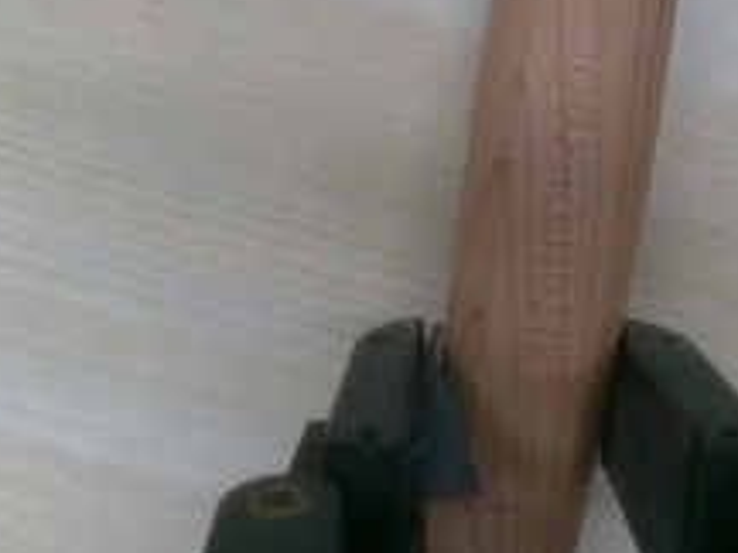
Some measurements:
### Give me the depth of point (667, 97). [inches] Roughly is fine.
About 5 inches from the camera.

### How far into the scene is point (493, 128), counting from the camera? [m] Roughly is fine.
Approximately 0.09 metres.

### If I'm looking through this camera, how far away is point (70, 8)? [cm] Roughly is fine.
The depth is 12 centimetres.

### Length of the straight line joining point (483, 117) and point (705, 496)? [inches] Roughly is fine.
About 2 inches apart.

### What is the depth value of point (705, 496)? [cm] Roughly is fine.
About 7 centimetres from the camera.

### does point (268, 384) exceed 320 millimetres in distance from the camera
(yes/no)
No.

